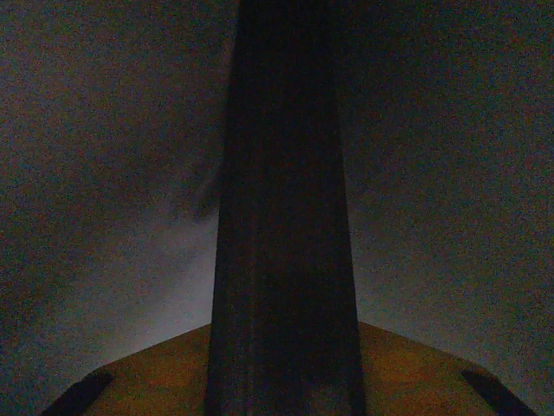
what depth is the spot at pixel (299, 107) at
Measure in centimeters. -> Approximately 8.2 cm.
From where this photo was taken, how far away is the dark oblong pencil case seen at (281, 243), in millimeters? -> Approximately 70 mm.
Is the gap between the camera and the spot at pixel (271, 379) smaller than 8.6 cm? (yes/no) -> Yes.
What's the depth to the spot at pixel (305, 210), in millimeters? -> Approximately 73 mm.
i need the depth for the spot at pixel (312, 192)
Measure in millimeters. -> Approximately 74 mm.
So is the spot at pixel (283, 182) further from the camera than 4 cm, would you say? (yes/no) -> Yes.
